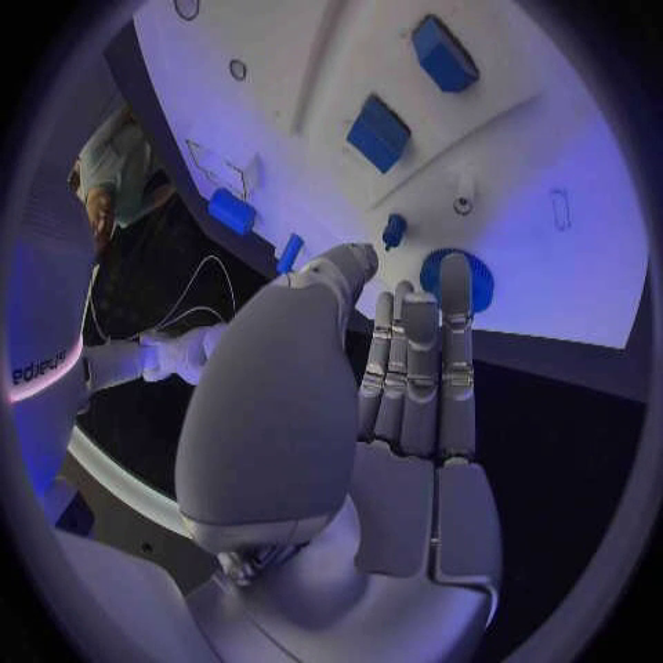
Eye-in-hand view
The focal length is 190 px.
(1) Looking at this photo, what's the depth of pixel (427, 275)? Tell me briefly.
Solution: Roughly 140 millimeters from the viewpoint.
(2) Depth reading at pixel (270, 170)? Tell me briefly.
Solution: 139 millimeters or so.
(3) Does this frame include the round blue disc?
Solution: yep
